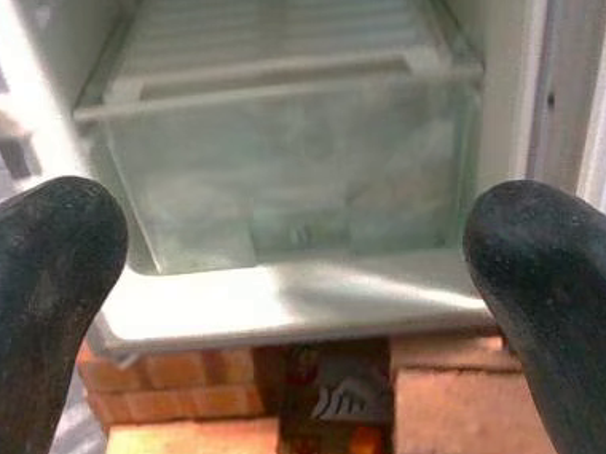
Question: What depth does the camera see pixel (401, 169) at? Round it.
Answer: Depth: 68 cm.

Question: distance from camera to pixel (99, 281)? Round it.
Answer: It's about 10 cm away.

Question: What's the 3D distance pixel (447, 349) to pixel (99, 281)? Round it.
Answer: Straight line: 65 cm.

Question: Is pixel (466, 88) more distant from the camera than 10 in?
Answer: yes

